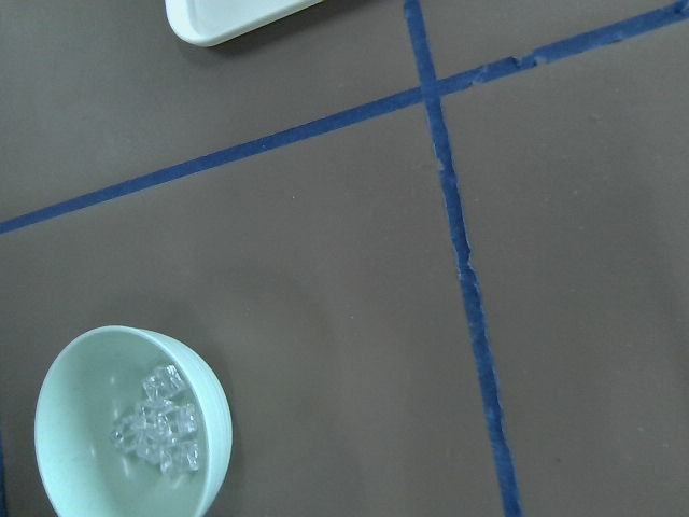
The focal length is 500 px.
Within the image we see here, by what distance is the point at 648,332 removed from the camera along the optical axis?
25.0cm

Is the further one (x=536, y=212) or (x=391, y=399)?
(x=391, y=399)

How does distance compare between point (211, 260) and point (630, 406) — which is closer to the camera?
point (630, 406)

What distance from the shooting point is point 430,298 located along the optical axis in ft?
0.949

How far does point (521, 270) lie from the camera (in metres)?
0.272

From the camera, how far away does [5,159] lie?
0.425 metres

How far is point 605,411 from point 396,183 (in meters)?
0.167

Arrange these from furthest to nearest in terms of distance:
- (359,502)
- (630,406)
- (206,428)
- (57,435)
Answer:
(57,435)
(359,502)
(206,428)
(630,406)

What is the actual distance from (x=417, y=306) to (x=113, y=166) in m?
0.256

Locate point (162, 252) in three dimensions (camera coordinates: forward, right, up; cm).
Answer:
(36.1, -13.3, 0.3)

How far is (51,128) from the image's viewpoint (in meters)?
0.406

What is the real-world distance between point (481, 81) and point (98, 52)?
0.299 metres

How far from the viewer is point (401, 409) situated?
29.3cm

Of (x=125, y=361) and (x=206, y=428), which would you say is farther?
(x=125, y=361)

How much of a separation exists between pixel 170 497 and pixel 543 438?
0.773 ft

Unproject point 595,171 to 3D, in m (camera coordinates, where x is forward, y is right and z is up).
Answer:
(0.261, 0.131, 0.045)

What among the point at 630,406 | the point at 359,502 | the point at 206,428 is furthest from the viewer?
the point at 359,502

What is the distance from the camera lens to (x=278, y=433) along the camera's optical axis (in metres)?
0.321

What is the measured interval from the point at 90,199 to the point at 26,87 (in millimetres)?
126

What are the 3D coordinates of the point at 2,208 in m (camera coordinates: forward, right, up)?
(0.424, -0.293, 0.041)

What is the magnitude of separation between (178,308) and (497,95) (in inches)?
9.92

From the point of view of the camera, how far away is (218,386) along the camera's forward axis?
310mm

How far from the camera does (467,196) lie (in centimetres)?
28.4
